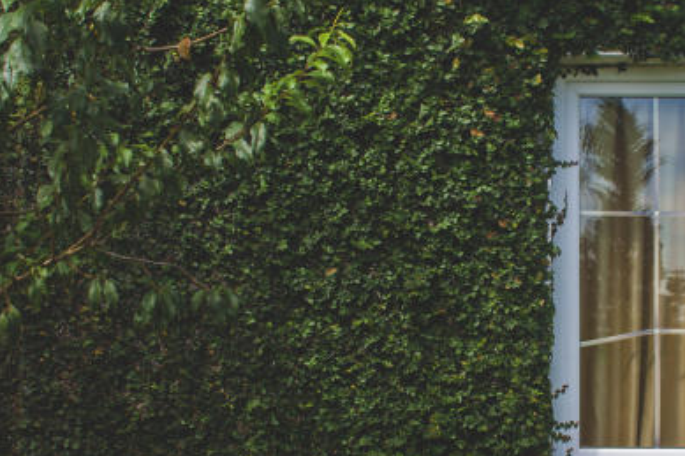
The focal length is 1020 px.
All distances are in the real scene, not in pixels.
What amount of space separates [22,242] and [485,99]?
7.08ft

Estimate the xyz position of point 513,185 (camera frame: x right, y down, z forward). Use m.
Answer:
(0.77, -0.19, 4.50)

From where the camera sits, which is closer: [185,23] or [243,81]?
[243,81]

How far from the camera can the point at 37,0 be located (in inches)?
100

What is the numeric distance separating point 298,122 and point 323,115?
0.47 ft

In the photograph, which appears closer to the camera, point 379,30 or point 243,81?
point 243,81

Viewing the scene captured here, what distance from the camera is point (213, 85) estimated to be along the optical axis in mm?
3230

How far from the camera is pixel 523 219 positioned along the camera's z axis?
449 centimetres

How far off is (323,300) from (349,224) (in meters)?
0.36

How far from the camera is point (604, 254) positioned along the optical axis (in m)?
4.68

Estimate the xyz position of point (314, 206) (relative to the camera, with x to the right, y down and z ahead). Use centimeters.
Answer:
(-11, -9, 466)

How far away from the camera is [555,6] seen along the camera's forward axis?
456cm

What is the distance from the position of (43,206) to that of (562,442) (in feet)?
8.57

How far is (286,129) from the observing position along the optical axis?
4.64 metres

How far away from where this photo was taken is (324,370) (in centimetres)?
458

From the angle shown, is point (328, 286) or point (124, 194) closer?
point (124, 194)

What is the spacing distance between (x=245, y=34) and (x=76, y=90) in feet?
1.49

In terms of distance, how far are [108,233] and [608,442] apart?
2577 millimetres

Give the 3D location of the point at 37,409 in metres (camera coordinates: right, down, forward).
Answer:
(-1.36, 0.83, 4.89)

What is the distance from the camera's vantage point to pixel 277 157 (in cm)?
468

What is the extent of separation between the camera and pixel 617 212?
4.68m
